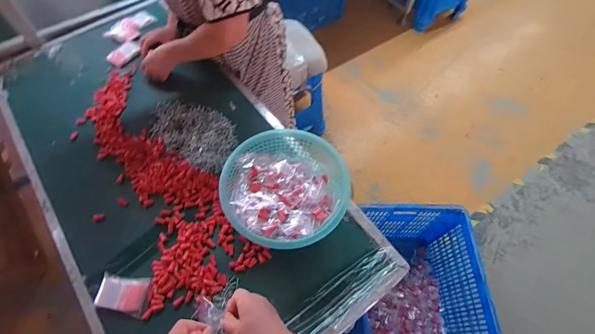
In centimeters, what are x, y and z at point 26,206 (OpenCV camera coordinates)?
(-109.1, 16.0, 125.5)

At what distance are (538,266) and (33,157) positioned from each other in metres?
2.028

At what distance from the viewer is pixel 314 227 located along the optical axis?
2.243 feet

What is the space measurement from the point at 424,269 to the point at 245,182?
1.081 metres

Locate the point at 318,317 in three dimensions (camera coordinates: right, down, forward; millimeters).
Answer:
(42, 308, 662)

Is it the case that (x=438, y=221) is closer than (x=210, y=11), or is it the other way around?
(x=210, y=11)

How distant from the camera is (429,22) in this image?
7.407ft

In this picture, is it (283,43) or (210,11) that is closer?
(210,11)

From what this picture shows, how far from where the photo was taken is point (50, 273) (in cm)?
137.2

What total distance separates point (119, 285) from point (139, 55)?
68.1 centimetres

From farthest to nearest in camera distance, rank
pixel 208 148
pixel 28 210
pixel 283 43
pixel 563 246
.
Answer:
1. pixel 563 246
2. pixel 28 210
3. pixel 283 43
4. pixel 208 148

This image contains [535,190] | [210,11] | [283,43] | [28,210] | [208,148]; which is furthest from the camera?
[535,190]

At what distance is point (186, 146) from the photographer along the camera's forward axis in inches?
32.37

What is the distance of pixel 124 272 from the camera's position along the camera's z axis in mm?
684

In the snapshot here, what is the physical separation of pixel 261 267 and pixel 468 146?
4.804 ft

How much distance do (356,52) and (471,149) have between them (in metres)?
1.345

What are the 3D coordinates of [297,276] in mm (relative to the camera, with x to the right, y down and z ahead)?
(-1, 239, 703)

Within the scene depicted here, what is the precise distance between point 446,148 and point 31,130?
1752 millimetres

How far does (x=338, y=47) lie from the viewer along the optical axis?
9.081 feet

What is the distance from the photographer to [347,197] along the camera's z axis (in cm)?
67.7

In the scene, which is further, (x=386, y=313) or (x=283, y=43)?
(x=386, y=313)

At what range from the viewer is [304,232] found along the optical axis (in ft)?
2.183

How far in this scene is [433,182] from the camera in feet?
5.648
